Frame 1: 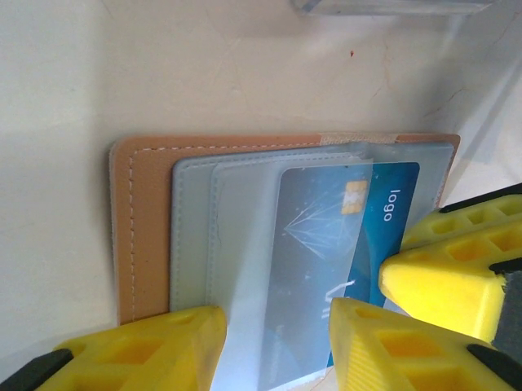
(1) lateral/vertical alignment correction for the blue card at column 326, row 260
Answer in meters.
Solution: Correction is 0.02 m right and 0.00 m up.
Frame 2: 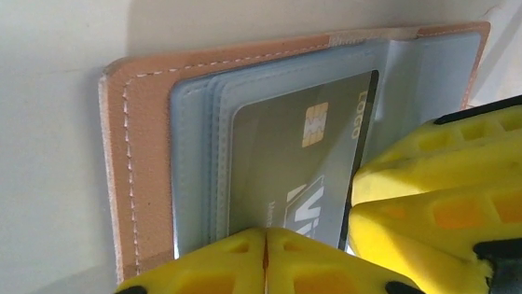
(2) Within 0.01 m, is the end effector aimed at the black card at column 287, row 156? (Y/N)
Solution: N
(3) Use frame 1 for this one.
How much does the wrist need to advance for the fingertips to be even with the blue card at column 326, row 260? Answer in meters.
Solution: Around 0.02 m to go.
